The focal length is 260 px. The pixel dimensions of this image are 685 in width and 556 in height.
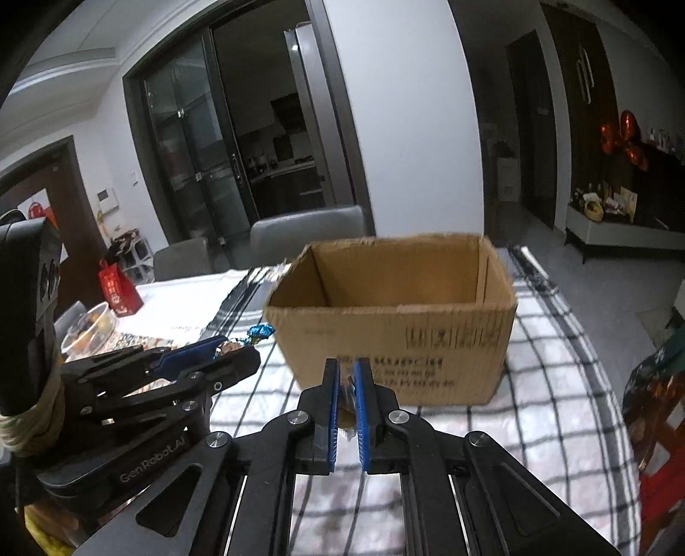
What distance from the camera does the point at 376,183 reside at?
4.036 feet

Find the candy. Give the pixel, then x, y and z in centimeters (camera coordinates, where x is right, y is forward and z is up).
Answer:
(257, 332), at (-5.6, 15.9, -2.4)

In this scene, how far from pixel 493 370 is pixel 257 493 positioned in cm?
23.8

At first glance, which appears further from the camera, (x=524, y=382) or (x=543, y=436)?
(x=524, y=382)

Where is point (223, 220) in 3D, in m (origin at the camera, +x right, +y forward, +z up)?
(-0.857, 1.643, 0.512)

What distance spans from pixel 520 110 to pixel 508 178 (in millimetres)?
922

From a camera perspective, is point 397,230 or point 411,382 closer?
point 411,382

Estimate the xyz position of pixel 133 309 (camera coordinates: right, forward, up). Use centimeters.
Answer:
(-72.4, 68.2, -4.9)

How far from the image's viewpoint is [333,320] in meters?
0.226

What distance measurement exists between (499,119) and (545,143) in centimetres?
84.7

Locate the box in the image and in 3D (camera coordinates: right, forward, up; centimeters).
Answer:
[394, 325], at (3.9, 21.3, -2.5)

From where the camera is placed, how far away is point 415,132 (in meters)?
1.038

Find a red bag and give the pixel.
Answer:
(118, 291)

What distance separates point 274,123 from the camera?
301.4 cm

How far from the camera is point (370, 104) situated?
994 mm

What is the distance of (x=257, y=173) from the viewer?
3.248 metres

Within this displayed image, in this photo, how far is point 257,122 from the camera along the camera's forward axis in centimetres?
289.0

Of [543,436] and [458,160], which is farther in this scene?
[458,160]

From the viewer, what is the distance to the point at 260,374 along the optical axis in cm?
38.0

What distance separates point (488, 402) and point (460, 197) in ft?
3.877
